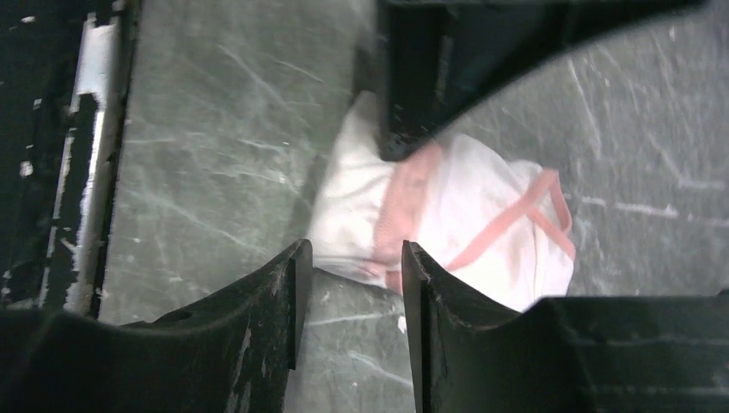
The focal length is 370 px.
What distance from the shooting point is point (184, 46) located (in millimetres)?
158

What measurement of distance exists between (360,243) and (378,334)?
0.058m

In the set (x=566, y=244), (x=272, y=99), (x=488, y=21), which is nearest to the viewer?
(x=488, y=21)

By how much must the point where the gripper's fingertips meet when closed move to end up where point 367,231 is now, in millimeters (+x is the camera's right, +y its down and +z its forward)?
(4, -7, 13)

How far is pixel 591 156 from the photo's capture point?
0.287 m

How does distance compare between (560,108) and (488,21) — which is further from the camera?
(560,108)

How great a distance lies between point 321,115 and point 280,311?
0.111 metres

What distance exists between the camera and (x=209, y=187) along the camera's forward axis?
158mm

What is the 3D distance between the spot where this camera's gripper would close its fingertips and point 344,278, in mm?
40

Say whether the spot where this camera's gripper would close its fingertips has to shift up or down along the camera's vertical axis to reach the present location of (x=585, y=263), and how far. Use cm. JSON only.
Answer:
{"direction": "down", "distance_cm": 2.5}

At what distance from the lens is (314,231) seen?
0.161 m

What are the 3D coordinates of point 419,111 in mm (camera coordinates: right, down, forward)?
(20, -38, 154)

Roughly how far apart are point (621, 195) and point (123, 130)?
1.119 feet

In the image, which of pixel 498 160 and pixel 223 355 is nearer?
pixel 223 355

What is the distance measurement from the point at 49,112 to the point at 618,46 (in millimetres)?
389

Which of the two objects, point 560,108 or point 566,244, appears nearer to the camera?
point 566,244

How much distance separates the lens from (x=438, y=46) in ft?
0.427

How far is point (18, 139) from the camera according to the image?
0.130 meters

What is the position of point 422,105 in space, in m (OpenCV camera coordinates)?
(0.021, -0.040, 0.151)

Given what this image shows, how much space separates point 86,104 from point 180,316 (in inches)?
4.25

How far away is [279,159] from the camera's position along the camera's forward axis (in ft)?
0.568

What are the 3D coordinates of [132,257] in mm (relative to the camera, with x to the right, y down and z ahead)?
(-93, 21, 144)

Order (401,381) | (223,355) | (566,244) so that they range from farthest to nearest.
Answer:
(566,244) > (401,381) > (223,355)

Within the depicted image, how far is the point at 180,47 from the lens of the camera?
0.515 ft

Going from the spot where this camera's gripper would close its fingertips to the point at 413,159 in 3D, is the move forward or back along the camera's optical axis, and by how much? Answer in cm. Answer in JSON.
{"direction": "forward", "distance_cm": 3.1}

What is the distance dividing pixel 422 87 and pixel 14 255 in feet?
0.513

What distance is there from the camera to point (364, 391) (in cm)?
18.4
